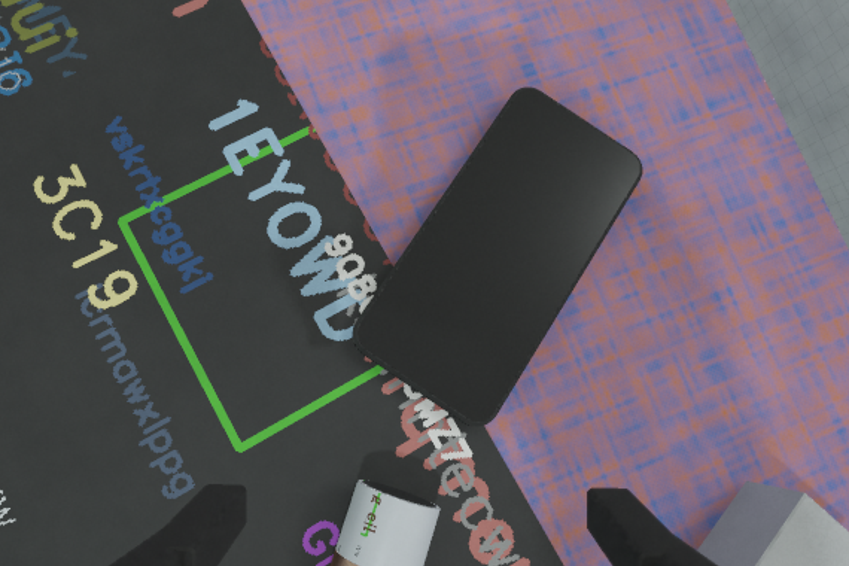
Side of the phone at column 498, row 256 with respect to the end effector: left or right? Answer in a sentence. For alignment with the phone at column 498, row 256, the direction of travel is right.
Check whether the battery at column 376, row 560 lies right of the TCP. No.
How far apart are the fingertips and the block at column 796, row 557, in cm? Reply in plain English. Straight-line range from the fingertips to the block at column 796, row 557: 17.7 cm.
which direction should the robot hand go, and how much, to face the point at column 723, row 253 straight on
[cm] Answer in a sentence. Relative to where the gripper currently aims, the point at column 723, row 253 lies 14.2 cm right and 6.2 cm up.
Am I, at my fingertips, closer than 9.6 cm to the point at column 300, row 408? No.
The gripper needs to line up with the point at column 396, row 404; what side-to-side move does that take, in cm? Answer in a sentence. The left/right displacement of the point at column 396, row 404 relative to the tool tip is 0.8 cm left.
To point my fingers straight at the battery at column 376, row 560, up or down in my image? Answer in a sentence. In the wrist camera image, pointing straight at the battery at column 376, row 560 requires the gripper to move down.
